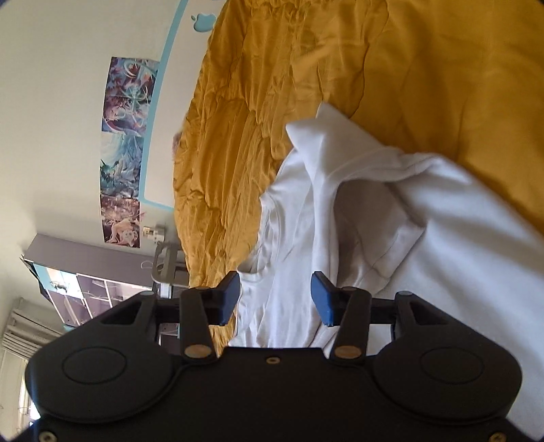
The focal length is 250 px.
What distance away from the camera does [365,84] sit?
9.50 inches

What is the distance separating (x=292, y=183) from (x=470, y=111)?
28.3 centimetres

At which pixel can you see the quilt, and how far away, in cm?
(306, 68), 38.6 cm

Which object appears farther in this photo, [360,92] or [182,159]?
[182,159]

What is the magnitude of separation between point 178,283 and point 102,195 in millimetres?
744

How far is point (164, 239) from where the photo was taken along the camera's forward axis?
4.883 feet

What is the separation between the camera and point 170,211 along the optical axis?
1.440 m

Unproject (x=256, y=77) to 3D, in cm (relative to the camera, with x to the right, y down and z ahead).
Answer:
(-4.9, -42.1, 65.9)

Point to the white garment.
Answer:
(340,211)

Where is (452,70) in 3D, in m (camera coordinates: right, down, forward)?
(0.134, -0.113, 0.127)

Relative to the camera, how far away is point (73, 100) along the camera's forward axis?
0.906 metres

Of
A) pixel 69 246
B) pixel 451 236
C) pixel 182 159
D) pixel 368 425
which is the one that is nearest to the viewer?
pixel 368 425

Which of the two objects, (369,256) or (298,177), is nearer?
(369,256)

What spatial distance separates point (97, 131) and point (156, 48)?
0.547m

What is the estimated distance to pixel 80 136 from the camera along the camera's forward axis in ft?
3.405

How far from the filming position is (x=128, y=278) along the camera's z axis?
1.433 meters

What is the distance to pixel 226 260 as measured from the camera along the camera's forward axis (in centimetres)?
66.6

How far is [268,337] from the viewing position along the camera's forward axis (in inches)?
14.43

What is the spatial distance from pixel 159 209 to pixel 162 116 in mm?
584
